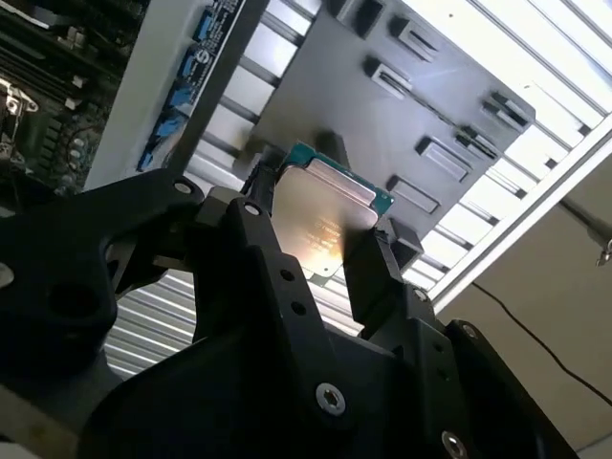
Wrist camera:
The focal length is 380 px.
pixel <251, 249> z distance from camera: 0.090 m
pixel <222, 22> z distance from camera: 0.295 m
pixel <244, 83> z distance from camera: 0.338 m
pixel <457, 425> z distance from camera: 0.072 m
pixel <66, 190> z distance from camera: 0.367 m
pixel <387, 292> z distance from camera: 0.121 m
